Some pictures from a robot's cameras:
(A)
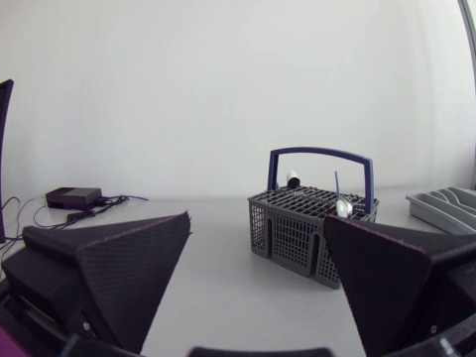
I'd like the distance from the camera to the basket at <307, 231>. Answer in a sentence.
Measured from the camera, the basket at <307, 231> is 13.4 inches away.
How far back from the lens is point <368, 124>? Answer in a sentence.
From the viewpoint of this photo, point <368, 124> is 30.3 inches away.
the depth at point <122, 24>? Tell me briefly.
The camera sees point <122, 24> at a depth of 26.1 inches.
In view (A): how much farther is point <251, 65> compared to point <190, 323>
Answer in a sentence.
The camera's distance to point <251, 65> is greater than its distance to point <190, 323> by 18.0 inches.
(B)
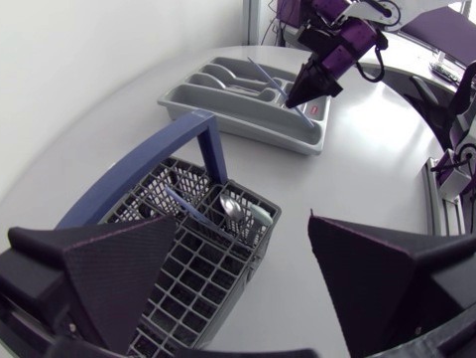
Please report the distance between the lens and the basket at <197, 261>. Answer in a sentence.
The picture puts the basket at <197, 261> at a depth of 7.1 inches.
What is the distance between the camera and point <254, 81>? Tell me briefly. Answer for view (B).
The range from the camera to point <254, 81> is 22.0 inches.
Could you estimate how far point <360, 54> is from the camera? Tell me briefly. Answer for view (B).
The camera sees point <360, 54> at a depth of 10.4 inches.
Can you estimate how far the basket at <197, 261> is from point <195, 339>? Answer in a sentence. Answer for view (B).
The real-world distance between point <195, 339> and the basket at <197, 261> is approximately 2.7 inches.
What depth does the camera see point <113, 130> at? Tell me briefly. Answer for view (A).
In camera coordinates, point <113, 130> has a depth of 30.0 inches.
